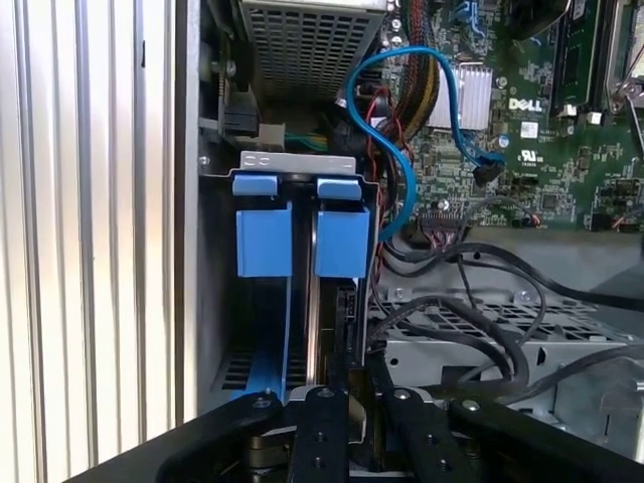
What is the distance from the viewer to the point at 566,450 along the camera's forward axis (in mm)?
82

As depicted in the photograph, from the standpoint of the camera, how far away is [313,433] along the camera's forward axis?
89 millimetres

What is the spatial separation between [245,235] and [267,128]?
2.87 inches

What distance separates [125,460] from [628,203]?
363mm

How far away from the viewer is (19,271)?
290 mm

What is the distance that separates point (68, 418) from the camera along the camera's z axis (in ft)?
1.005

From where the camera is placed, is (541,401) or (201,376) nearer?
(201,376)

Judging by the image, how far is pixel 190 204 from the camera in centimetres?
13.9

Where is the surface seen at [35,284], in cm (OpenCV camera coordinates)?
(-21.2, 2.8, 29.2)

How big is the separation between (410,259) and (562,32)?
19.8 centimetres

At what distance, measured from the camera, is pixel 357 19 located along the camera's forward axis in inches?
5.83

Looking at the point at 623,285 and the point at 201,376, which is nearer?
the point at 201,376

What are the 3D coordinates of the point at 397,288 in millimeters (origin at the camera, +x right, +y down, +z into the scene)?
(61, 33, 315)

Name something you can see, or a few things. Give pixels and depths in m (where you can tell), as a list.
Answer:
- blue wire (397, 152)
- perforated cage (453, 322): 0.262 m
- disk (340, 242): 0.158 m

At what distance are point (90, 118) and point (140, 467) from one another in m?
0.279

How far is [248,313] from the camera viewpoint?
0.981ft

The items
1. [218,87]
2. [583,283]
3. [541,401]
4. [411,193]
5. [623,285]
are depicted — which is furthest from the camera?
[583,283]

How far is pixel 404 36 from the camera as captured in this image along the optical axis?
0.250m
